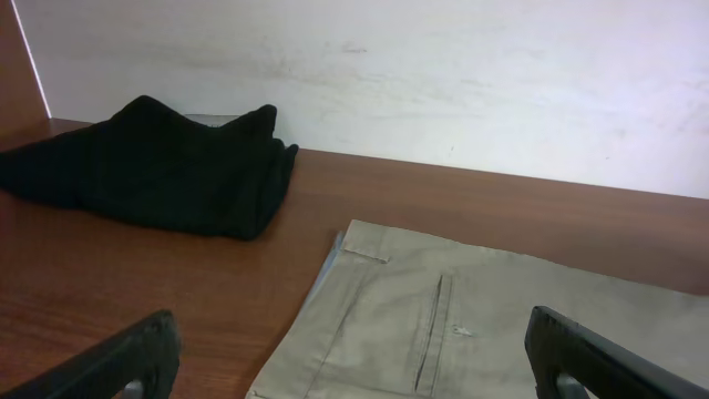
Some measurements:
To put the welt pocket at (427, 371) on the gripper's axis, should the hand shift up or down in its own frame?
For pointing at the welt pocket at (427, 371), the required vertical shift in the gripper's own frame is down.
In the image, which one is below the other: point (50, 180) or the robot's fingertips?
The robot's fingertips appear below point (50, 180) in the image.
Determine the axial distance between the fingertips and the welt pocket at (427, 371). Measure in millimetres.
Looks like 121 millimetres.
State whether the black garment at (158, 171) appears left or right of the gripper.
Left, no doubt.
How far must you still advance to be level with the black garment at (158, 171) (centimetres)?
Something like 35.2 centimetres.
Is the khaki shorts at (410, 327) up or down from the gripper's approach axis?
For pointing at the khaki shorts at (410, 327), the required vertical shift in the gripper frame is down.
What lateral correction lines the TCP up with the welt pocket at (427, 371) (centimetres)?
About 5.6 centimetres to the right.
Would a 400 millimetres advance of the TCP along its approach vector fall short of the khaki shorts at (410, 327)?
Nope
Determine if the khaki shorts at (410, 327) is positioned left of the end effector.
Nope
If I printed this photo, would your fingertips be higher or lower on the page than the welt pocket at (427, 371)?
The fingertips are higher in the photo.
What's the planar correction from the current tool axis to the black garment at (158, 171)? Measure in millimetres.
The gripper should go 250 millimetres to the left and 94 millimetres down.
